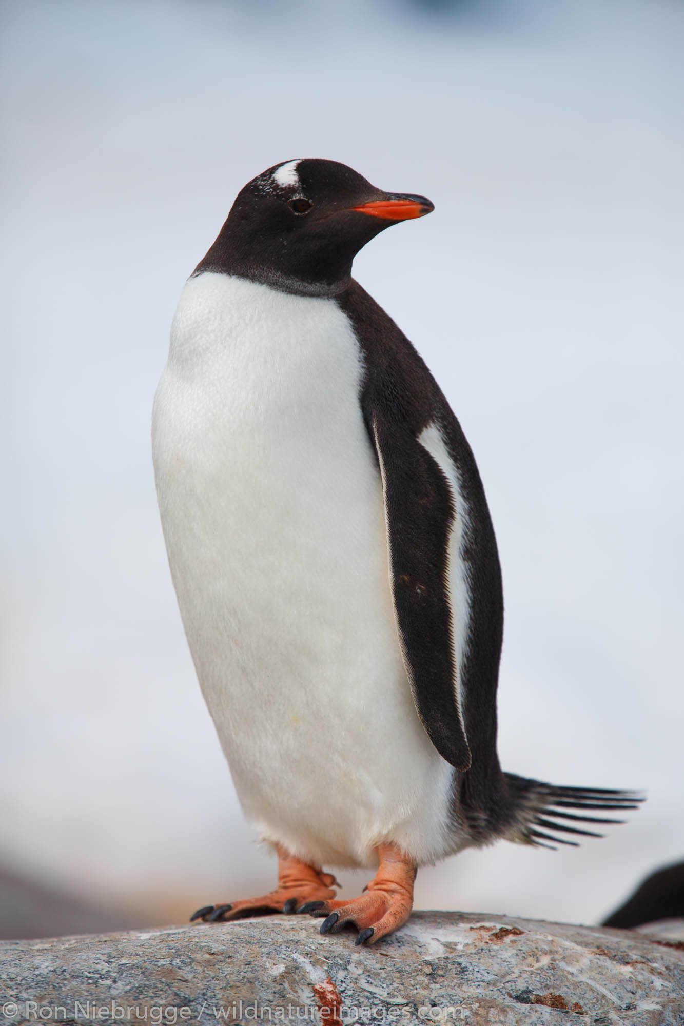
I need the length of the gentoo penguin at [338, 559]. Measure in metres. 0.67
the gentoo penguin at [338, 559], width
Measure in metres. 0.28
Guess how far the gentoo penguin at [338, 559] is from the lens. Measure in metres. 1.27
